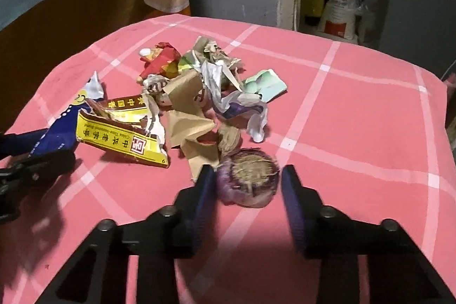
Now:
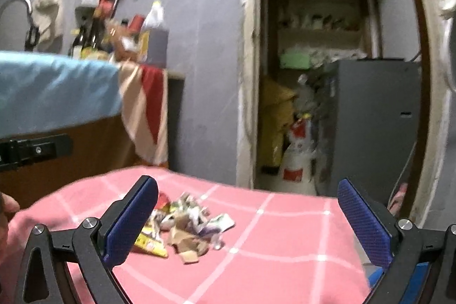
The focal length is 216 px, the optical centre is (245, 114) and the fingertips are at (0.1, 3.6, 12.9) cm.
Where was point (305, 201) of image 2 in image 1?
[385, 60]
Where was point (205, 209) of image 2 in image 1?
[236, 63]
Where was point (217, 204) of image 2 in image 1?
[255, 55]
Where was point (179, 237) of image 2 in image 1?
[186, 126]
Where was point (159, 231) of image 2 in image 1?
[159, 112]
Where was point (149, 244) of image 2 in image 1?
[135, 145]
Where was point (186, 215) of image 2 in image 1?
[197, 77]
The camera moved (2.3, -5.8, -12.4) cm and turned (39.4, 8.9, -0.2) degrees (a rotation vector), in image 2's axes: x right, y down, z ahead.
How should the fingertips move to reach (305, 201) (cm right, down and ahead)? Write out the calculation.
Same point in image 1: (385, 60)
Lens distortion: too large to triangulate
Depth by eye ≈ 33.5 cm
Right of the camera ≈ 10.2 cm
Down from the camera ≈ 14.8 cm
Offset = (right, down, depth) - fingertips = (10.2, 14.8, 33.5) - (0.1, 3.6, 12.9) = (10.1, 11.2, 20.6) cm
If I closed now, would that point be between the fingertips? no
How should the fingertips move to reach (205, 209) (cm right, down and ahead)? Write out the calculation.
Same point in image 1: (236, 63)
Lens distortion: too large to triangulate
Depth by eye ≈ 30.4 cm
Right of the camera ≈ -6.1 cm
Down from the camera ≈ 14.6 cm
Offset = (right, down, depth) - fingertips = (-6.1, 14.6, 30.4) - (0.1, 3.6, 12.9) = (-6.2, 11.0, 17.5) cm
If I closed now, would that point be between the fingertips? no
